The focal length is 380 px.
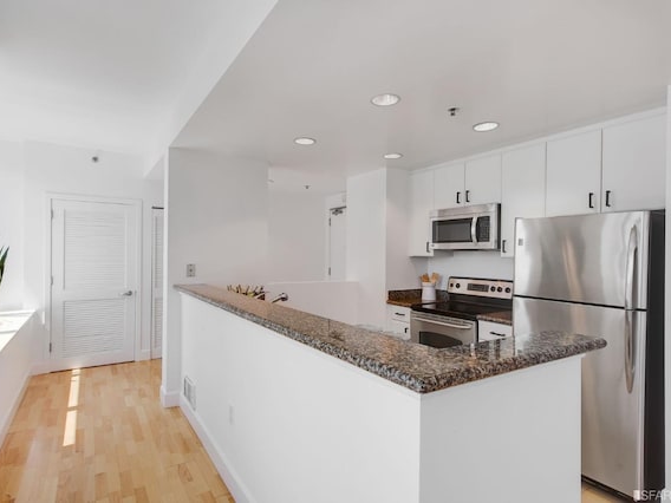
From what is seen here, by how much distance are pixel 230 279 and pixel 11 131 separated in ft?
8.69

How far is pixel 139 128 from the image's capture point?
11.9 feet

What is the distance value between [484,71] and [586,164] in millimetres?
1322

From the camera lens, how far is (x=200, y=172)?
3332mm

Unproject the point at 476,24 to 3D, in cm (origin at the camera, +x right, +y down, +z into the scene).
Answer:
(54, -87, 150)

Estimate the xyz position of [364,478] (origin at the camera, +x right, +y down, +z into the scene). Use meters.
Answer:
(0.08, 0.65, 1.10)

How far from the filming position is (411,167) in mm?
3962

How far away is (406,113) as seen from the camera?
247cm

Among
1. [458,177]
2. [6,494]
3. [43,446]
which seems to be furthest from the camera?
[458,177]

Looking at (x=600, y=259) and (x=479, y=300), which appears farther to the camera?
(x=479, y=300)

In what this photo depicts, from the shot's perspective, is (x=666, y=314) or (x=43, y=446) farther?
(x=43, y=446)

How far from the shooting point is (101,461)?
2.39 meters

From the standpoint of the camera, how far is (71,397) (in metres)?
3.44

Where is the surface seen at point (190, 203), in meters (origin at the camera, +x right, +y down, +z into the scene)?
(-1.26, -0.42, 3.28)

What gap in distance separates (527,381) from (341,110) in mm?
1858

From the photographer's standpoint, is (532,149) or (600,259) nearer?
(600,259)

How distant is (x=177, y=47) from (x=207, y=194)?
1.40m

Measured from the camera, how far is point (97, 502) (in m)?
2.00

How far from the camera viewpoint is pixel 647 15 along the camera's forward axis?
147cm

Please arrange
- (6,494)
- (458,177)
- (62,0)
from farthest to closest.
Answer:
(458,177) > (6,494) > (62,0)

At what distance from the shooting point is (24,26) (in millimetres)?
1918

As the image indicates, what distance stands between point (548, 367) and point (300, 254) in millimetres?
5275

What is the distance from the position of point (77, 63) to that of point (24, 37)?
317 millimetres
